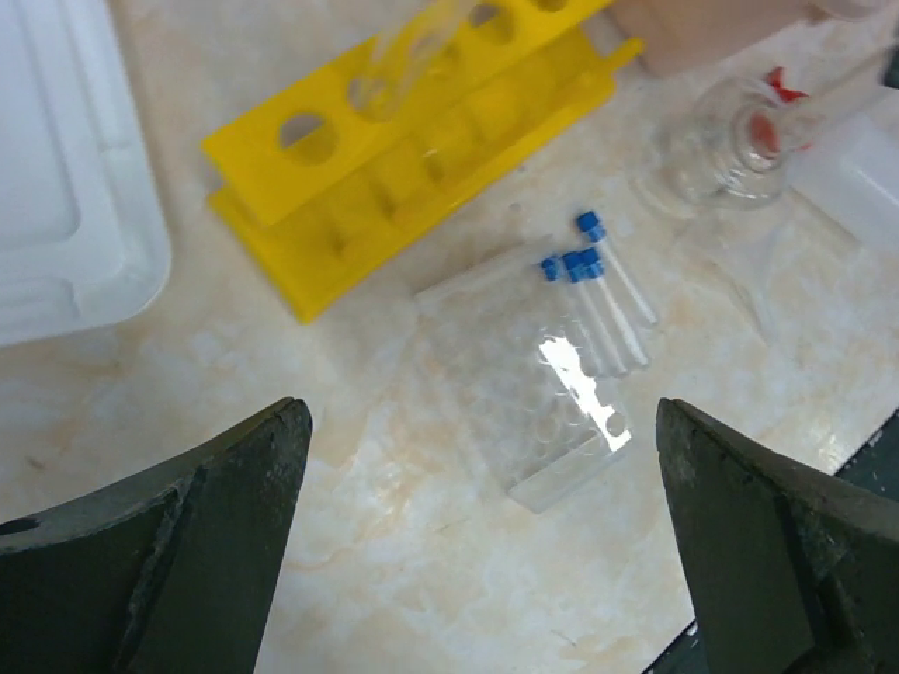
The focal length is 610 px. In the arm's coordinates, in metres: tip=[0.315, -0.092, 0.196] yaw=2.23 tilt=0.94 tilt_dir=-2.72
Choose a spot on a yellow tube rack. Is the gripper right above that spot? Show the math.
Yellow tube rack: at (534, 83)
Going straight down, the gripper lands at: (377, 384)
Error right in the image: about 0.087 m
Error up in the image: about 0.171 m
Image right, in the arm's axes = (cos(yaw), sin(yaw)) = (cos(2.23), sin(2.23)) = (-0.612, 0.790)
Image up, in the arm's axes = (-sin(yaw), cos(yaw)) = (-0.790, -0.612)
Move = error right * image right + error up * image up = 0.087 * (-0.612, 0.790) + 0.171 * (-0.790, -0.612) = (-0.188, -0.036) m
New position = tip + move = (0.315, -0.092) + (-0.188, -0.036) = (0.127, -0.128) m
Distance to move = sqrt((-0.188)^2 + (-0.036)^2) = 0.191 m
Lined up (within 0.02 m)? 0.191 >= 0.02, so no
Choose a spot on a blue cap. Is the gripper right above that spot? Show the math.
Blue cap: at (587, 223)
Going straight down, the gripper lands at: (377, 384)
Error right in the image: about 0.124 m
Error up in the image: about 0.093 m
Image right, in the arm's axes = (cos(yaw), sin(yaw)) = (cos(2.23), sin(2.23)) = (-0.612, 0.790)
Image up, in the arm's axes = (-sin(yaw), cos(yaw)) = (-0.790, -0.612)
Move = error right * image right + error up * image up = 0.124 * (-0.612, 0.790) + 0.093 * (-0.790, -0.612) = (-0.149, 0.041) m
New position = tip + move = (0.315, -0.092) + (-0.149, 0.041) = (0.166, -0.051) m
Distance to move = sqrt((-0.149)^2 + 0.041^2) = 0.155 m
Lined up (within 0.02 m)? 0.155 >= 0.02, so no
